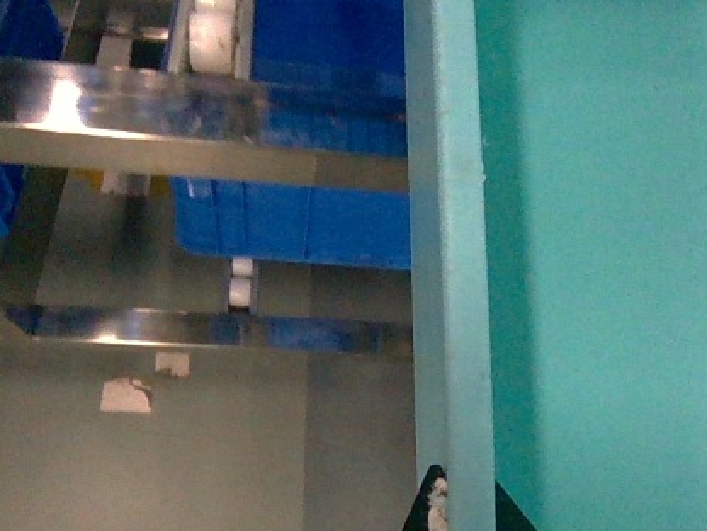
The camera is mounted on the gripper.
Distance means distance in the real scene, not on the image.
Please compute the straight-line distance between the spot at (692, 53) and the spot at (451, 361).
approx. 13.7 cm
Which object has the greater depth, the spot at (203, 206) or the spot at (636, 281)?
the spot at (203, 206)
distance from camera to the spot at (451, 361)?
approx. 7.2 cm
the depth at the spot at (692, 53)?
approx. 17.0 cm
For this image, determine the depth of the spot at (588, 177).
approx. 16.1 cm
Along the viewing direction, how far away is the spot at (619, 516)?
approx. 14.4 cm
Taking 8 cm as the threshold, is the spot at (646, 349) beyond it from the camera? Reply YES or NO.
YES
